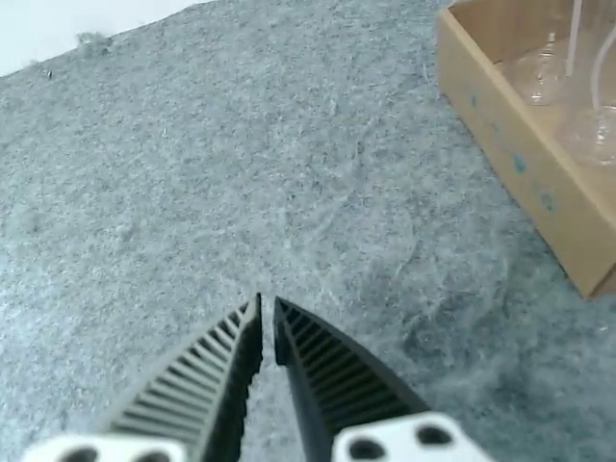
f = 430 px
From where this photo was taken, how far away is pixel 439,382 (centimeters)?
Looks like 18.9 centimeters.

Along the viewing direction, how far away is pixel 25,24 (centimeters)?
Close to 40.9 centimeters.

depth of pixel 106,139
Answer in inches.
13.6 inches.

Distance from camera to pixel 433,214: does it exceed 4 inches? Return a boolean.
true

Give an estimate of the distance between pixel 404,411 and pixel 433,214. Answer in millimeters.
~162 millimeters

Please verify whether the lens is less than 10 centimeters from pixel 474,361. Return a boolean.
false

